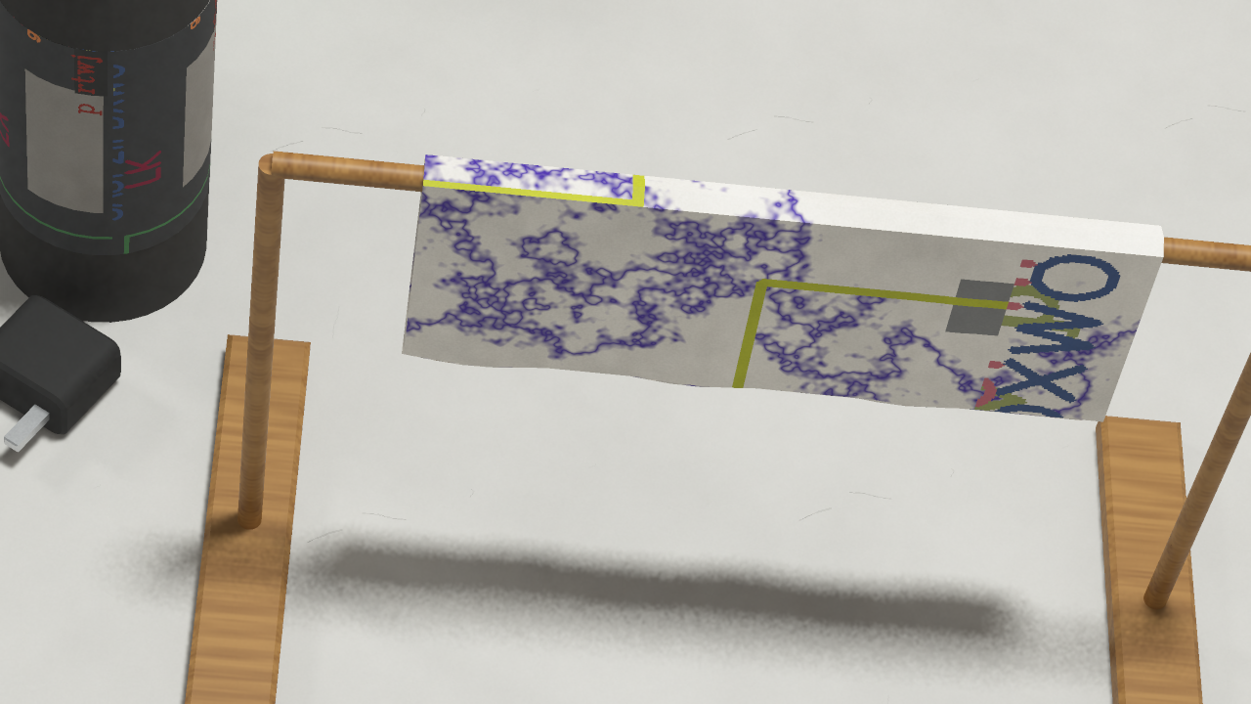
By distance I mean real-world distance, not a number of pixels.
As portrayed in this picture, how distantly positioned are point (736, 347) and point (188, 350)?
0.819ft

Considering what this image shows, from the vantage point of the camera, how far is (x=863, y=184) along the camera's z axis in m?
1.383

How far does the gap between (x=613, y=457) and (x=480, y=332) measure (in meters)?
0.167

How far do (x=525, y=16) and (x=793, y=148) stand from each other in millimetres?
120

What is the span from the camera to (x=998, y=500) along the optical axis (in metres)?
1.302

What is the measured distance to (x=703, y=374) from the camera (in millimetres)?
1152

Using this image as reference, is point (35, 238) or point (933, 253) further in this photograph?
point (35, 238)

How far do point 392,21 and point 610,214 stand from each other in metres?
0.334

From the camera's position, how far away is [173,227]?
1274 millimetres

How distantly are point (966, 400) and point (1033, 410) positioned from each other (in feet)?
0.074

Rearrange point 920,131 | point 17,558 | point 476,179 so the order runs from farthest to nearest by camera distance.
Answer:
point 920,131, point 17,558, point 476,179

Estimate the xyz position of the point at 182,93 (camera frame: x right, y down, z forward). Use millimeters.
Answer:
(-151, -88, 1218)

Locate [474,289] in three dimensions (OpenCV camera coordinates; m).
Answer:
(-0.047, -0.019, 1.122)

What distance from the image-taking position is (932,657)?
4.130 feet

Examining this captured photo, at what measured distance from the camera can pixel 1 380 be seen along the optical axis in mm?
1264

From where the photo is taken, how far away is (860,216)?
109.7 centimetres

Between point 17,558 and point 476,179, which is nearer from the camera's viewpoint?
point 476,179

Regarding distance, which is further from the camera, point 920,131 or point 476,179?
point 920,131

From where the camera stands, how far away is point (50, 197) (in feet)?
4.094

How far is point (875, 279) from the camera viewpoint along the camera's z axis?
1.114m

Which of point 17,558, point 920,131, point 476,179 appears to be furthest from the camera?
point 920,131

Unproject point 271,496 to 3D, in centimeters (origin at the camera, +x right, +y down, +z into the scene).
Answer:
(-12.4, 5.0, 125.1)

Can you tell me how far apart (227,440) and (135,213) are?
0.086 meters
